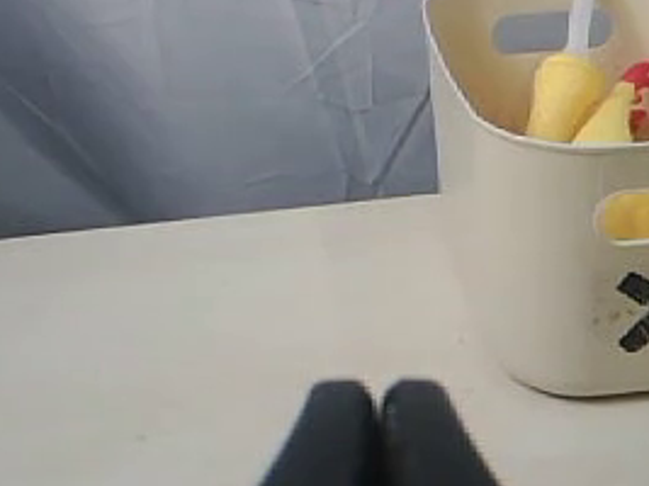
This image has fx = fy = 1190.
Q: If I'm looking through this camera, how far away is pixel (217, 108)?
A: 0.921 m
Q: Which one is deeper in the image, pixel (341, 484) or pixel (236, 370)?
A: pixel (236, 370)
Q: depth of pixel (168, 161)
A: 0.962 m
